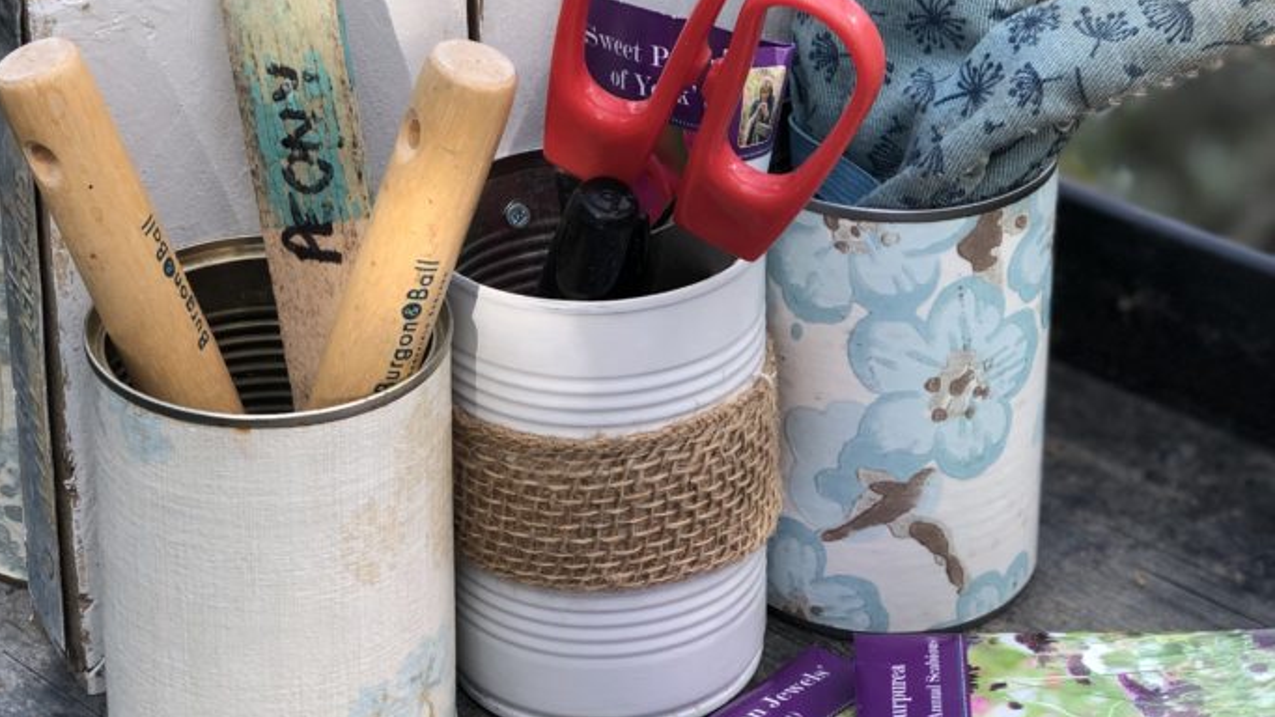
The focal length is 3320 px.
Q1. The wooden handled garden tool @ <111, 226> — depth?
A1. 68.5 centimetres

